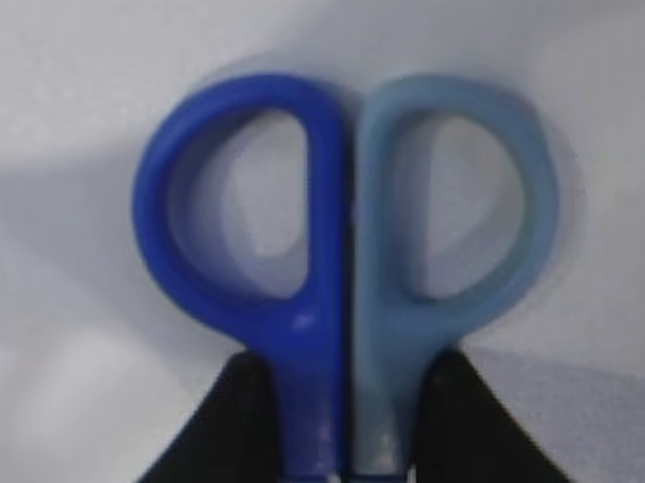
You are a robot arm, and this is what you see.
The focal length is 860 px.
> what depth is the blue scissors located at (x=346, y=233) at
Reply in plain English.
The distance from the camera to the blue scissors located at (x=346, y=233) is 109 mm.
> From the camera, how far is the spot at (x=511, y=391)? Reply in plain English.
Seen from the camera, the spot at (x=511, y=391) lies at a depth of 120 mm.
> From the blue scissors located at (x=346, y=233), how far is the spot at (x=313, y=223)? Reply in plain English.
The segment joining the blue scissors located at (x=346, y=233) and the spot at (x=313, y=223) has a length of 5 mm.
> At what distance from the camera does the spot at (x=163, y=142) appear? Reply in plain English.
From where the picture was taken, the spot at (x=163, y=142) is about 107 mm away.
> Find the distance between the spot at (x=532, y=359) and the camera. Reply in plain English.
The range from the camera to the spot at (x=532, y=359) is 118 mm.
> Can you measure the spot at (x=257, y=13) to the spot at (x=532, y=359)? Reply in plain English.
Going straight from the spot at (x=257, y=13) to the spot at (x=532, y=359) covers 59 mm.
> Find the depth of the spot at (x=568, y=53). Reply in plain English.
From the viewpoint of this photo, the spot at (x=568, y=53) is 104 mm away.
